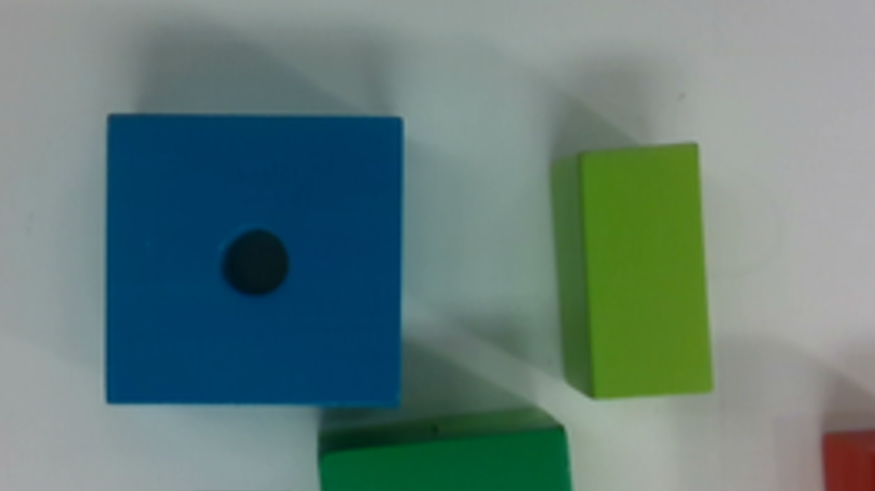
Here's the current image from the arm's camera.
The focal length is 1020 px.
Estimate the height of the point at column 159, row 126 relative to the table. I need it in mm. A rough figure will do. about 29 millimeters
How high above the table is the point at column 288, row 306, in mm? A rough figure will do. about 29 millimeters
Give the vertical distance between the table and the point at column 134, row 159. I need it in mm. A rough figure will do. about 29 millimeters
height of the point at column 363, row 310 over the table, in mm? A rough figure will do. about 29 millimeters
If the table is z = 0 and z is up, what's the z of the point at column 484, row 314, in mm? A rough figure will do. about 0 millimeters
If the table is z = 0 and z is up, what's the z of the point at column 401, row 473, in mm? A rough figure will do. about 29 millimeters
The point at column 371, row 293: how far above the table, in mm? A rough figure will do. about 29 millimeters
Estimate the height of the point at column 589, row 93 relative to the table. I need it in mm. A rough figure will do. about 0 millimeters
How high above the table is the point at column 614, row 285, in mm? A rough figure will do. about 27 millimeters
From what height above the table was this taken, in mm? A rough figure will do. about 271 millimeters
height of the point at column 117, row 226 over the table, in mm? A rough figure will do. about 29 millimeters
